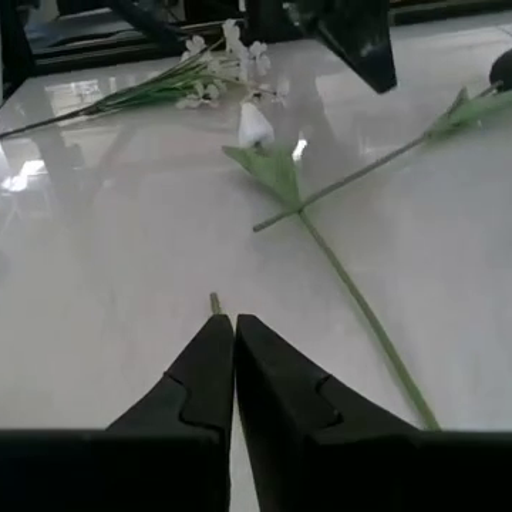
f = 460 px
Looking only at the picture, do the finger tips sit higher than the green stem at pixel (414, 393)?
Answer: yes
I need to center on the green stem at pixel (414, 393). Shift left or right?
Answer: right
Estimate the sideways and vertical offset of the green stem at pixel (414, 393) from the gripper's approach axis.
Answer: right: 9.5 cm and down: 8.0 cm
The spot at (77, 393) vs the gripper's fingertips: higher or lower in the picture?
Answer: lower
